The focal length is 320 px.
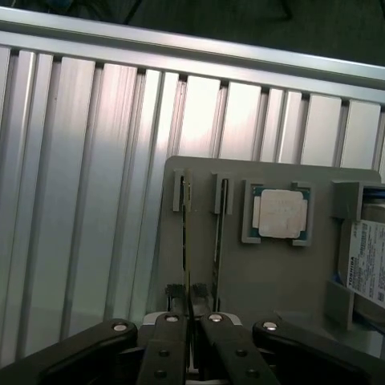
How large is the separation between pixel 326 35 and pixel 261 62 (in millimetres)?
1057

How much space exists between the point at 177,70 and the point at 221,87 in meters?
0.045

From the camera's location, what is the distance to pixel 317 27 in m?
1.164

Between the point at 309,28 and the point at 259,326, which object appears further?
the point at 309,28

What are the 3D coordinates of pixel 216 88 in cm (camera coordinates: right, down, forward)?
(2.2, -9.9, 30.3)

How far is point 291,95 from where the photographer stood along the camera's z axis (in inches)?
12.18

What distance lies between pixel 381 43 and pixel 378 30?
51mm

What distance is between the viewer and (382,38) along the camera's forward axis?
1.195 metres

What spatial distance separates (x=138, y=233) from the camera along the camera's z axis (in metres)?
0.296

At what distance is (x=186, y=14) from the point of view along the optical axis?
1.116m

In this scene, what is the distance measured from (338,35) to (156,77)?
1.137m

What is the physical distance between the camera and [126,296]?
29.5 centimetres

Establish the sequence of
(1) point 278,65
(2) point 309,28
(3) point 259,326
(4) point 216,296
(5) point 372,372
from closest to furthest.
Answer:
(5) point 372,372 → (3) point 259,326 → (4) point 216,296 → (1) point 278,65 → (2) point 309,28

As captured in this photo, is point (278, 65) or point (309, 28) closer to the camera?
point (278, 65)

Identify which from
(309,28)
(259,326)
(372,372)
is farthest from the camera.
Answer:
(309,28)

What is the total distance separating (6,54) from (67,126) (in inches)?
3.45

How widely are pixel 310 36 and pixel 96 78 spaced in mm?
1104

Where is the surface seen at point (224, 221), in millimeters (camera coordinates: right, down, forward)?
(28, 27, 290)

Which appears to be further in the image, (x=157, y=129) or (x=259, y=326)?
(x=157, y=129)

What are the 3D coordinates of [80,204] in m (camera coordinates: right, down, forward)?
(-0.106, 0.011, 0.291)

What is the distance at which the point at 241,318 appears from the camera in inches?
11.66

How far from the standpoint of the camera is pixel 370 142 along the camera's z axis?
31.7 centimetres

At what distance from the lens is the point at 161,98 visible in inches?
11.75
